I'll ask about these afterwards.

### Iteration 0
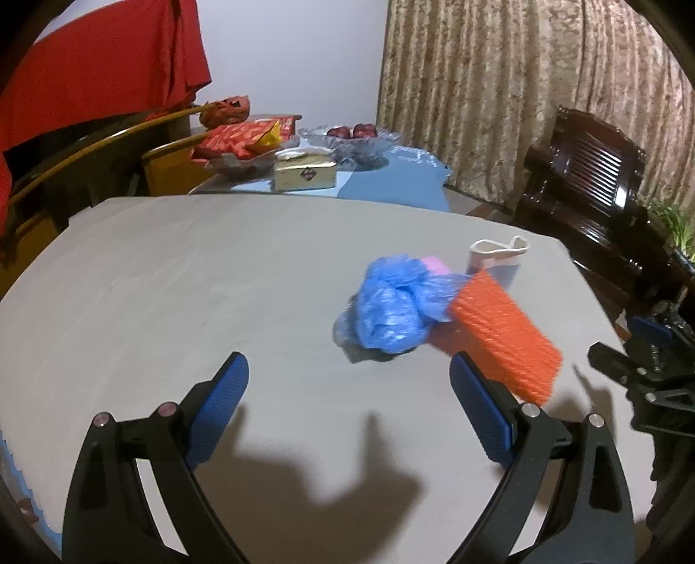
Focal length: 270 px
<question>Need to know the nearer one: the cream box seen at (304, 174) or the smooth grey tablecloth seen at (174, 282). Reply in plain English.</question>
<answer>The smooth grey tablecloth, by the look of it.</answer>
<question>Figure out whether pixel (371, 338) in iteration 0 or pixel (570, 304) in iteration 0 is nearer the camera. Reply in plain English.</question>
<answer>Pixel (371, 338) in iteration 0, I think.</answer>

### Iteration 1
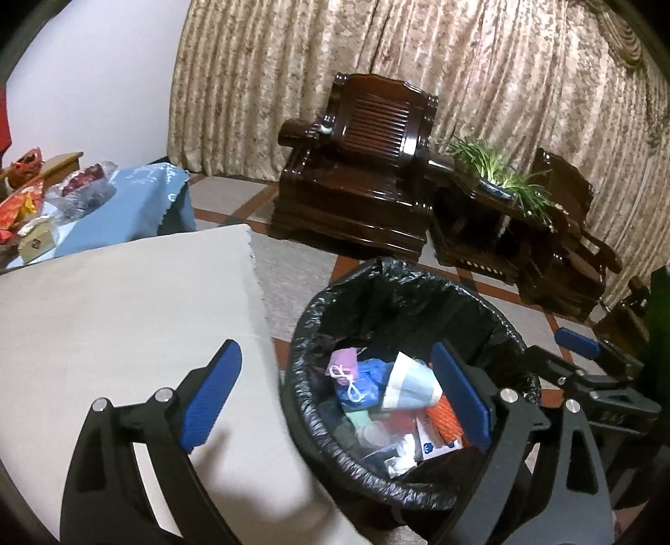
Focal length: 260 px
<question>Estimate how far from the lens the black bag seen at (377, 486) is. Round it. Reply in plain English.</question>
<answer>16 centimetres from the camera.</answer>
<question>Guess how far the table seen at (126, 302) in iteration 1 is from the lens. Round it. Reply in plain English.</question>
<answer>Roughly 28 centimetres.</answer>
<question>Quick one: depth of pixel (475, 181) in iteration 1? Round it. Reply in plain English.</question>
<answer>Looks like 130 centimetres.</answer>
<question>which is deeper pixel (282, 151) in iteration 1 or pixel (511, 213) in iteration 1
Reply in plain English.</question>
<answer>Pixel (282, 151) in iteration 1 lies farther out.</answer>
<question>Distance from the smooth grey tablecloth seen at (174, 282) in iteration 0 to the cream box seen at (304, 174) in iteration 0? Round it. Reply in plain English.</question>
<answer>My estimate is 31 centimetres.</answer>
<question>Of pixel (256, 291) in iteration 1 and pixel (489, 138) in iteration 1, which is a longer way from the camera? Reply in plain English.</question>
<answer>I'd go with pixel (489, 138) in iteration 1.</answer>
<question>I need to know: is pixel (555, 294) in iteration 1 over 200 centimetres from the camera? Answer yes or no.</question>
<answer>no</answer>
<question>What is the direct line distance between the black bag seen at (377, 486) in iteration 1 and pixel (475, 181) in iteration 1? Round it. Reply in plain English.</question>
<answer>Approximately 156 centimetres.</answer>
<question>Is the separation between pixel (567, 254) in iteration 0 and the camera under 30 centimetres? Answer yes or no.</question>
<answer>no</answer>
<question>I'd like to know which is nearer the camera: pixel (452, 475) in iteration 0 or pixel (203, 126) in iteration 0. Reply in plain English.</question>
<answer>It looks like pixel (452, 475) in iteration 0 is nearer.</answer>
